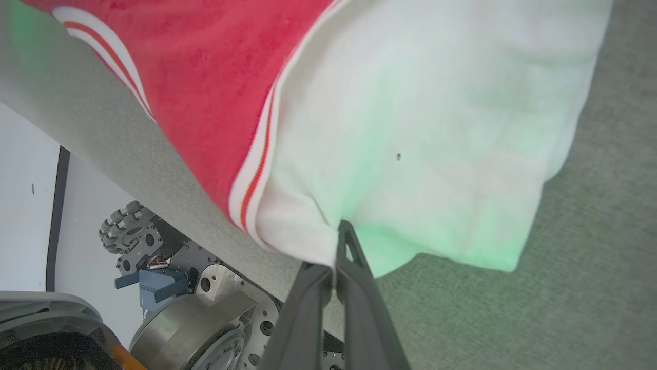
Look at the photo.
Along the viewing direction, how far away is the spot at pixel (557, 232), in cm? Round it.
About 9 centimetres
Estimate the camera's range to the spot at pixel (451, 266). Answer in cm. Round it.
About 11 centimetres
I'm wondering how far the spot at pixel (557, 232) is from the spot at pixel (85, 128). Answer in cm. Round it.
About 35 centimetres
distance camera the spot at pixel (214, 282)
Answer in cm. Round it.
About 41 centimetres
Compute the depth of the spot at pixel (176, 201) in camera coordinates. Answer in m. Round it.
About 0.19 metres
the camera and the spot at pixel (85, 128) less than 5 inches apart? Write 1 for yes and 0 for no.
0
